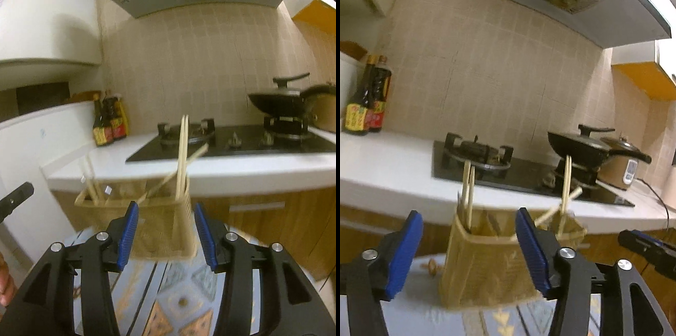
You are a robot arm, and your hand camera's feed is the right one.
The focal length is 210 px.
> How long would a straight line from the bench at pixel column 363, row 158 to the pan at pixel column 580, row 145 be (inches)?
Approximately 26.2 inches.
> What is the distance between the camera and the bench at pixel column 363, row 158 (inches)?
Approximately 14.5 inches.
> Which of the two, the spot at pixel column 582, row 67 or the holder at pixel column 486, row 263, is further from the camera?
The spot at pixel column 582, row 67.
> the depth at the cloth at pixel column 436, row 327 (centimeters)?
Approximately 20.2 centimeters.
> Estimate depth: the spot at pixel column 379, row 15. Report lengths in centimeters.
Approximately 57.4 centimeters.
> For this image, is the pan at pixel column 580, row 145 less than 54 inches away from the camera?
Yes.
